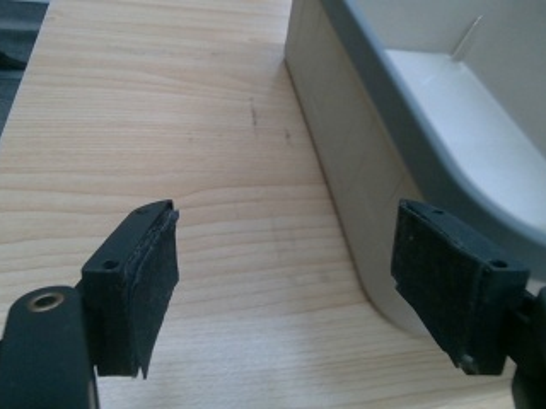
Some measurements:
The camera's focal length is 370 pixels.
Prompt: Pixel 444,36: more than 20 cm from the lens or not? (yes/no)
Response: Yes

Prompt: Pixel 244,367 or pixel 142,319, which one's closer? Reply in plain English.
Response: It's pixel 142,319.

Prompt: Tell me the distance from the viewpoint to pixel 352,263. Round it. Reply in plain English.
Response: 20 cm, roughly.

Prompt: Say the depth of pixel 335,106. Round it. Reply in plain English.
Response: Looks like 21 cm.

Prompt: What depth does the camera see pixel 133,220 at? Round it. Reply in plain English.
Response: It's 8 cm away.

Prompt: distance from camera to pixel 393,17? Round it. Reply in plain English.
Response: 32 cm, roughly.

